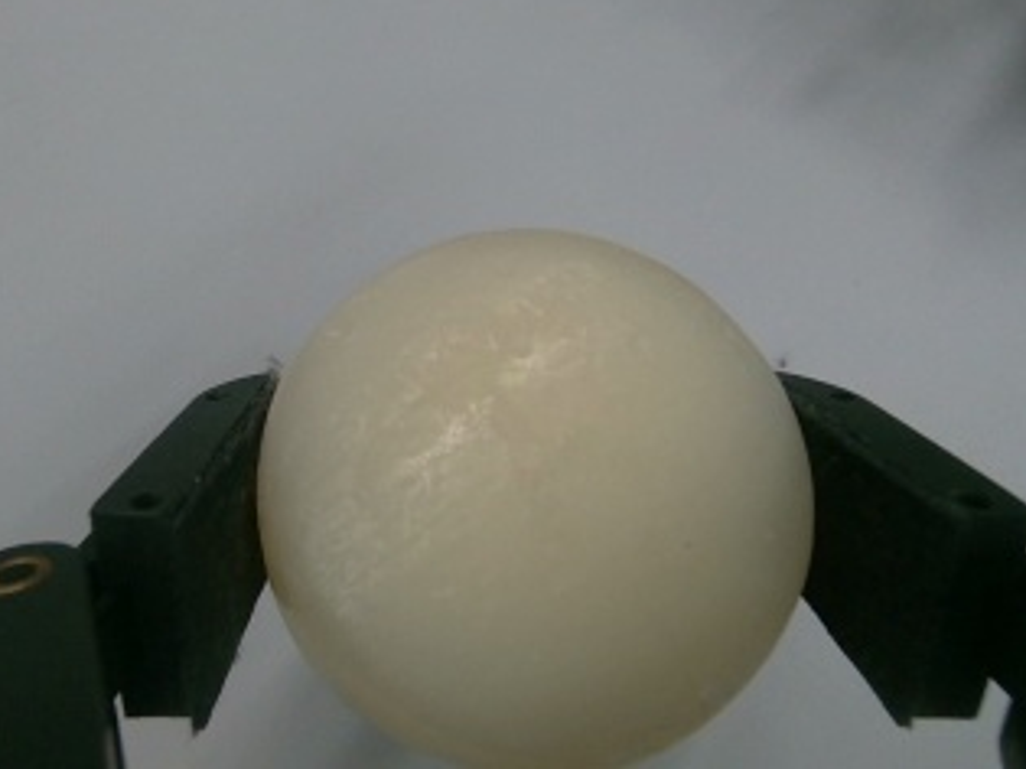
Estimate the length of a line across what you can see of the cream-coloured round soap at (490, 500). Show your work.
True size ≈ 6.1 cm
Edges: (262, 500), (809, 500)
Apparent size = 809 − 262 = 547 px
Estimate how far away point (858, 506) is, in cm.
7.8
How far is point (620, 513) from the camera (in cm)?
7.0
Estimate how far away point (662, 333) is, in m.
0.077
